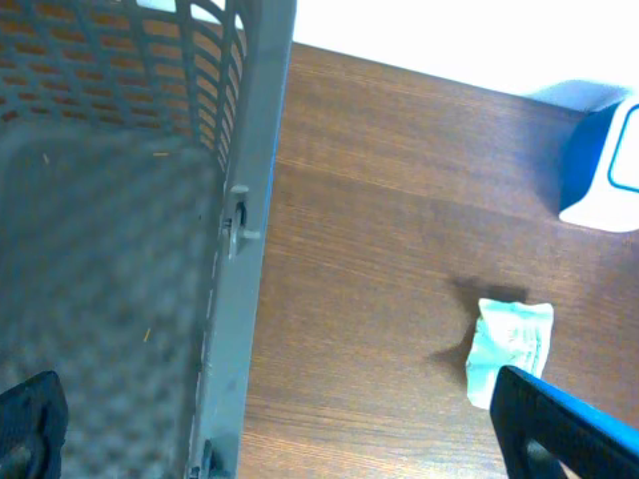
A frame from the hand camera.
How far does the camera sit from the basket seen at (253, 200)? 17.6 cm
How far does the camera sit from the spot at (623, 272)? 52.3 cm
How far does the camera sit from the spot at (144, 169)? 43.3 cm
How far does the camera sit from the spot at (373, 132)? 50.5 cm
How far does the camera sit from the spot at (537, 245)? 51.2 cm
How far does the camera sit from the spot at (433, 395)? 46.2 cm
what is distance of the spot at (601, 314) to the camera 50.9 cm
